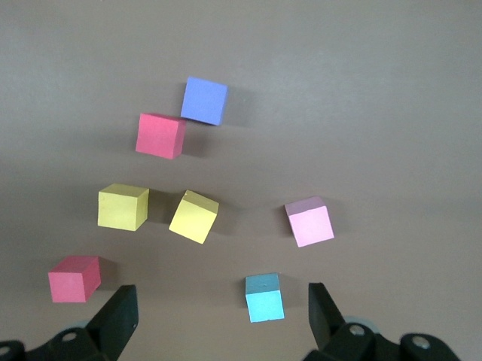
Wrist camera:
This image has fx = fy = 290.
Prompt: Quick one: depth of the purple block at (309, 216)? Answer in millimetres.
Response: 476 mm.

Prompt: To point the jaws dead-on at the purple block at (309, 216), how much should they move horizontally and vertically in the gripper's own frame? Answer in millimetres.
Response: Right: 122 mm; down: 33 mm.

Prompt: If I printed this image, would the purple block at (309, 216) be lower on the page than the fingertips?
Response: No.

